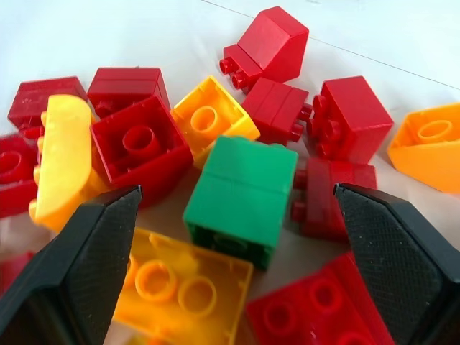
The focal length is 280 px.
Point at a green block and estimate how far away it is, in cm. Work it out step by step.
Pixel: (233, 215)
Opposite edges: (199, 180), (285, 212)
Span in pixels = sqrt((285 - 199)^2 + (212 - 180)^2) = 92 px
Actual span: about 3.3 cm
Distance from the camera = focal length * actual span / span in pixels = 280 * 3.3 / 92 = 10.0 cm
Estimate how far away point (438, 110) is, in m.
0.129
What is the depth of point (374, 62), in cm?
18.9
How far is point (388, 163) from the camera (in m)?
0.144
